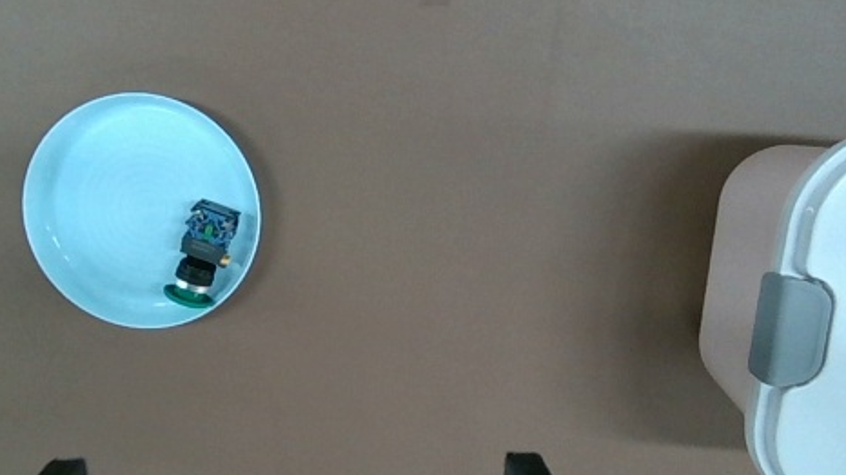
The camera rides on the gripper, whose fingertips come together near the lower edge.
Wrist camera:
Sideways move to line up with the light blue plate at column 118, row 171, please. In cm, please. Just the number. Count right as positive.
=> -17
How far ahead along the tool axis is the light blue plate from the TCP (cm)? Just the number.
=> 39
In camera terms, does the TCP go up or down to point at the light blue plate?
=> up
